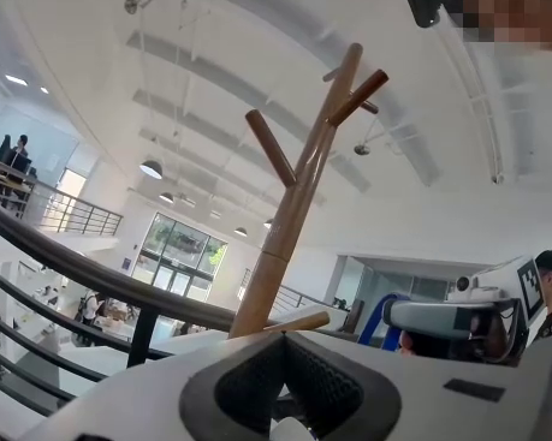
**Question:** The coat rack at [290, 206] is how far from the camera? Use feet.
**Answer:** 0.6

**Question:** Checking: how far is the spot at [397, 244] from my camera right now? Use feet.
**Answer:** 10.2

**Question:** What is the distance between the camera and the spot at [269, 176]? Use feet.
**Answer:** 15.5

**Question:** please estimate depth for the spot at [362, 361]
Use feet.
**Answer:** 0.2

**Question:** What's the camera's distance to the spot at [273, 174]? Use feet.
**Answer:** 15.2

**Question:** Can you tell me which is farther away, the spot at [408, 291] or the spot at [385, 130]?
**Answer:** spot at [408, 291]

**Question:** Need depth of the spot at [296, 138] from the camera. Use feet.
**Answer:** 11.3

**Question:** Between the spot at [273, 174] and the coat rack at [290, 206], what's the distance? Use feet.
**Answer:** 15.1

